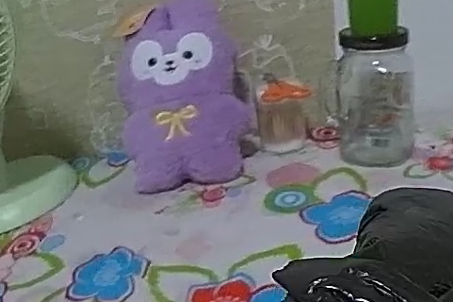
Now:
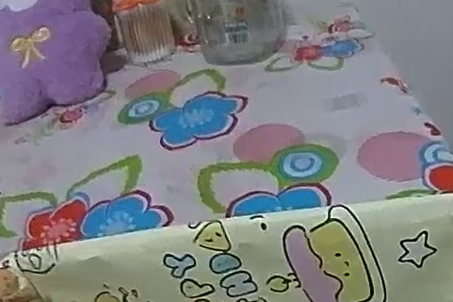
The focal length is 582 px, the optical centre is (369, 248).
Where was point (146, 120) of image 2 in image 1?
[296, 211]
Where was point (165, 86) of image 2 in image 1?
[307, 179]
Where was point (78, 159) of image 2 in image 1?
[233, 239]
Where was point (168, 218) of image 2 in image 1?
out of view
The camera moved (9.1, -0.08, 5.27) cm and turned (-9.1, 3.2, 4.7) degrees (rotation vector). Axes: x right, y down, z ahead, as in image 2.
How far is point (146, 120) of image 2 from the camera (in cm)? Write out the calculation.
Same point in image 1: (296, 211)
Lens distortion: too large to triangulate
Depth by eye ≈ 48.0 cm
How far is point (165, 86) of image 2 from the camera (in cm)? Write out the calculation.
Same point in image 1: (307, 179)
Lens distortion: too large to triangulate
Depth by eye ≈ 53.0 cm
